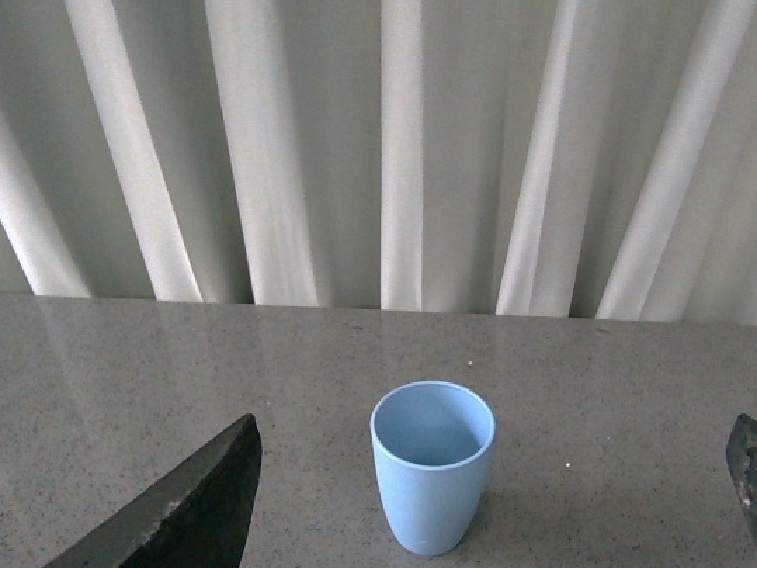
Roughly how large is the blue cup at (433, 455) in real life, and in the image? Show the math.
True size ~ 11.8 cm
Edges: (433, 381), (433, 554)
Size in the image = 554 - 381 = 173 px
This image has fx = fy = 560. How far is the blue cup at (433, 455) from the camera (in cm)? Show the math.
Depth = focal length * true size / size in the image = 560 * 11.8 / 173 = 38.2 cm
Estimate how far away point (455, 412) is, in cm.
39.1
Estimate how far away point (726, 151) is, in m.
0.54
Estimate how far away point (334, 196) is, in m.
0.61
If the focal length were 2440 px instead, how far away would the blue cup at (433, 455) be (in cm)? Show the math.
Depth = focal length * true size / size in the image = 2440 * 11.8 / 173 = 166.4 cm
